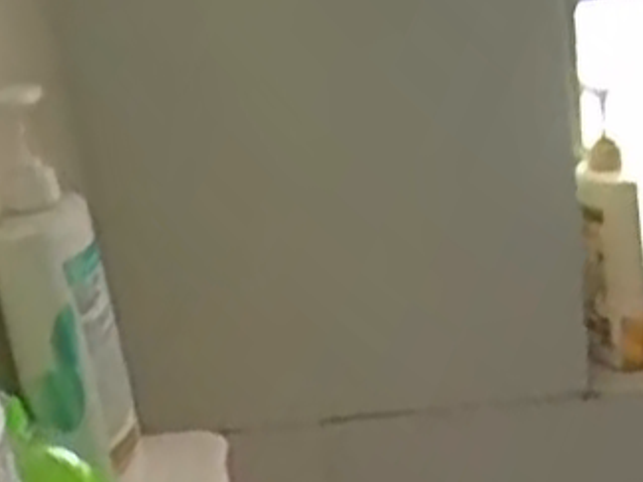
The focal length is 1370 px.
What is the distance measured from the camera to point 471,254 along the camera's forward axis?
1.155 metres

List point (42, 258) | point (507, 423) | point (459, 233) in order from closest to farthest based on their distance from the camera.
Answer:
1. point (42, 258)
2. point (459, 233)
3. point (507, 423)

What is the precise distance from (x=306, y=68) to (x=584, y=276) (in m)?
0.302

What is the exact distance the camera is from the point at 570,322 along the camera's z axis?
1.176m

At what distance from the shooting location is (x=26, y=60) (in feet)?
3.654

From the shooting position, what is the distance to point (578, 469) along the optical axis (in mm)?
1369

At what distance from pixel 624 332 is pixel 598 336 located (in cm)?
2.5

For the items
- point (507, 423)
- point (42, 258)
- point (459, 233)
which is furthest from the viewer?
point (507, 423)

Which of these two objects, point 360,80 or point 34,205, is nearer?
point 34,205

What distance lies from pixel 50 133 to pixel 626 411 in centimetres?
56.7

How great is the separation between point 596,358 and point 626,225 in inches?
4.77

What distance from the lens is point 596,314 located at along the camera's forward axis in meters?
1.196

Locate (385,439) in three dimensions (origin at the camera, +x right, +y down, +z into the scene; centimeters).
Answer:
(6.7, 20.7, 142.4)

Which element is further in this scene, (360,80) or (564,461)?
(564,461)

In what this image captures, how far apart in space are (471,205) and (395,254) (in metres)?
0.135

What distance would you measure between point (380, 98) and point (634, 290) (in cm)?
28.9

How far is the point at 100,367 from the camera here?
884mm

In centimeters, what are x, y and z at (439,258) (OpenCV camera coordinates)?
(10.2, 1.5, 118.5)

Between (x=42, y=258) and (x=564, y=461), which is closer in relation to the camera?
(x=42, y=258)

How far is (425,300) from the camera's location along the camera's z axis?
1.237m

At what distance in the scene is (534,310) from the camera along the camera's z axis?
1.171 meters

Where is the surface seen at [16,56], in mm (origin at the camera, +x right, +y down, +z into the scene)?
(-238, -144, 1109)

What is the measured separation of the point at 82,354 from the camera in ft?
2.840
